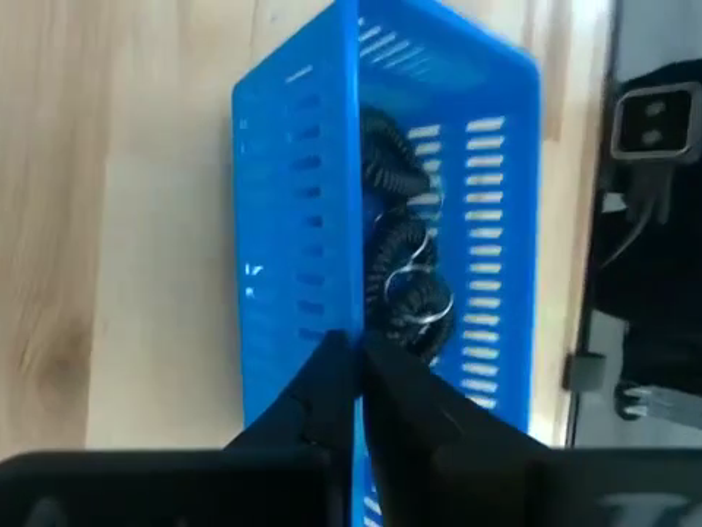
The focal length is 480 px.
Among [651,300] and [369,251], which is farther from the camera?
[651,300]

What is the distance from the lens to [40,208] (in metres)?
0.121

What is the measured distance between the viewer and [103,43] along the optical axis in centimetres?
12.8

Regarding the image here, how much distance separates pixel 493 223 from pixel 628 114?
214 millimetres

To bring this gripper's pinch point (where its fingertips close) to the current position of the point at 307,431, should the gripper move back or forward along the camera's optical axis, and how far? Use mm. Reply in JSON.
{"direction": "back", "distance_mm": 48}

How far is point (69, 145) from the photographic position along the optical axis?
4.89 inches

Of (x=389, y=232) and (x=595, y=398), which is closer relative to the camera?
(x=389, y=232)

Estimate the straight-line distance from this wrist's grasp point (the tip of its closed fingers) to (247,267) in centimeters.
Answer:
5.1

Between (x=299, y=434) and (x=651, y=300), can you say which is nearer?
(x=299, y=434)

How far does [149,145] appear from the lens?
139mm

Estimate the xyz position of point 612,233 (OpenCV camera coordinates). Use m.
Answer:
(0.186, -0.021, 0.352)

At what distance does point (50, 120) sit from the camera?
0.121 meters

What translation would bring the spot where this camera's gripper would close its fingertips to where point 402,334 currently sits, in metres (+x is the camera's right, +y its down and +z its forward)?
(0.016, 0.004, 0.055)

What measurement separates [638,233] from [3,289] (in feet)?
1.204

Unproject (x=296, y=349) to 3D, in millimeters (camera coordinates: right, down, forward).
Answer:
(-15, 22, 123)

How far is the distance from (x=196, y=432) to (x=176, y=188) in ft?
0.269

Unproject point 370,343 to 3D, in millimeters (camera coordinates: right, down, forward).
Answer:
(4, 16, 97)

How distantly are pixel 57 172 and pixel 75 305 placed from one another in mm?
37

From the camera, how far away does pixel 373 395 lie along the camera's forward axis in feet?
0.279

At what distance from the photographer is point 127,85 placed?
13.3 centimetres

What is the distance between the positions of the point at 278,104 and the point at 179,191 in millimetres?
46

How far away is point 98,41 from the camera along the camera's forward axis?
0.127 metres

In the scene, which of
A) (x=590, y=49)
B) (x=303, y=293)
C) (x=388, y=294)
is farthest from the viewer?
(x=590, y=49)

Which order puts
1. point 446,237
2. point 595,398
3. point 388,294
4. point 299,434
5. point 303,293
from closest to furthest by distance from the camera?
point 299,434 < point 303,293 < point 388,294 < point 446,237 < point 595,398

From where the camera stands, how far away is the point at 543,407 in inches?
12.79

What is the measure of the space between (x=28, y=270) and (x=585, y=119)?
1.102 feet

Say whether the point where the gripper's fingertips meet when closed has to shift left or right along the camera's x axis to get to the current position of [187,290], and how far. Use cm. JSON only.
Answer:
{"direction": "left", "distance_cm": 5.5}
